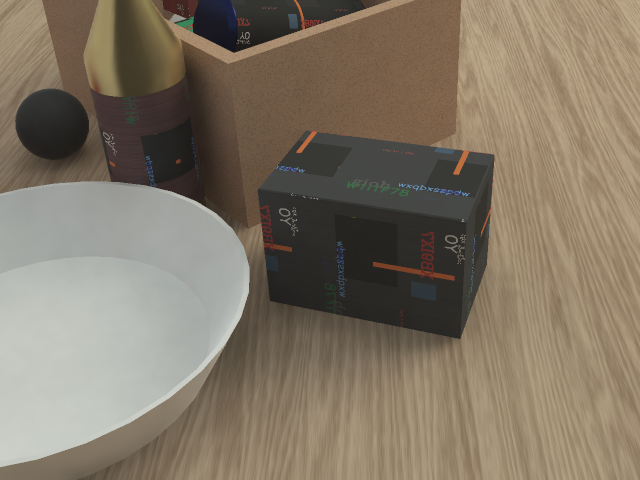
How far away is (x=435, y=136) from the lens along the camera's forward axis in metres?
0.662

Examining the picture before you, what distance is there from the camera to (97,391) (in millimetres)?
451

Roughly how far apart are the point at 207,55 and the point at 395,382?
0.233m

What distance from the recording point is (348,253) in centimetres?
47.0

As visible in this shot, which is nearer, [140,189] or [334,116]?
[140,189]

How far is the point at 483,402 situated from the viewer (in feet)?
1.429

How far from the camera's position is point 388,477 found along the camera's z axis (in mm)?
399

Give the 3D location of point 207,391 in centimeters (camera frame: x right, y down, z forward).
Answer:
(-6.0, 8.1, 45.3)

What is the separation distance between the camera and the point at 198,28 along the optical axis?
60.8cm

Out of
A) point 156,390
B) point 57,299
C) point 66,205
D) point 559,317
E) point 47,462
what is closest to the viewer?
point 47,462

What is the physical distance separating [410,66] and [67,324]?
0.298 metres

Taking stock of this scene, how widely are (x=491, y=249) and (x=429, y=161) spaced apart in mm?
94

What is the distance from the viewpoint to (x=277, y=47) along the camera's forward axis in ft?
1.736

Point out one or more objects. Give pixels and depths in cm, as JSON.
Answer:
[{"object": "ball", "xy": [52, 124], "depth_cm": 64.0}]

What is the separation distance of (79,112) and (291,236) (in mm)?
264

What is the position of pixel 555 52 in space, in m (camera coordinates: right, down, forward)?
(0.221, -0.176, 0.798)

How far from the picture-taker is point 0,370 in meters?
0.469

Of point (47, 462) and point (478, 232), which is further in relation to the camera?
point (478, 232)
